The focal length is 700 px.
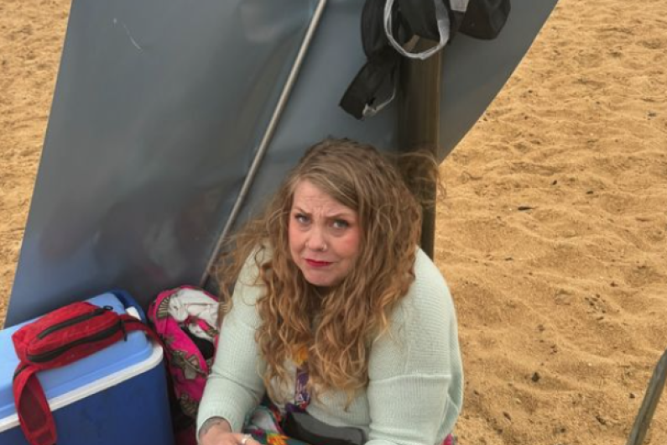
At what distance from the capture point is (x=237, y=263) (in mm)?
2148

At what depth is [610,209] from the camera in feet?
12.6

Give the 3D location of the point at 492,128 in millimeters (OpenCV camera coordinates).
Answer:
(1093, -642, 4781)

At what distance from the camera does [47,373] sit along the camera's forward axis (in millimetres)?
1865

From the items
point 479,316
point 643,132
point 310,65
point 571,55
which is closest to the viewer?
point 310,65

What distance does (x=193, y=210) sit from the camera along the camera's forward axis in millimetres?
2252

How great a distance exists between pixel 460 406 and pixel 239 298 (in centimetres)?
72

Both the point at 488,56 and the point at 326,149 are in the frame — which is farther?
the point at 488,56

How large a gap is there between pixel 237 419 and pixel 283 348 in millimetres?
273

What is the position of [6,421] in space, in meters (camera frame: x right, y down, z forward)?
(-0.84, 0.51, 1.78)

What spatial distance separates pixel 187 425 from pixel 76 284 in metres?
0.61

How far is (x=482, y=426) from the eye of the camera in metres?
2.75

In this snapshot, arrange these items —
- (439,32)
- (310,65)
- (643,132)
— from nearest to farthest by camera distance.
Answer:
(439,32) → (310,65) → (643,132)

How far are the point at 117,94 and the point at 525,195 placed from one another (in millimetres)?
2782

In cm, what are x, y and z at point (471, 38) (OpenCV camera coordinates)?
(42, -55, 210)

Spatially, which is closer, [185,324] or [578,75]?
[185,324]

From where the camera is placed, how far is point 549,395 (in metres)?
2.82

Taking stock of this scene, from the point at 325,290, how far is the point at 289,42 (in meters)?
0.72

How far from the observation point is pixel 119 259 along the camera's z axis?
2.20 meters

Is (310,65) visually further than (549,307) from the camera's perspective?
No

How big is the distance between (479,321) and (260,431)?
4.84ft

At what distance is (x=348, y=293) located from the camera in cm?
182

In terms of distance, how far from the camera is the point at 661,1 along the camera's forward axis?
6.27 m
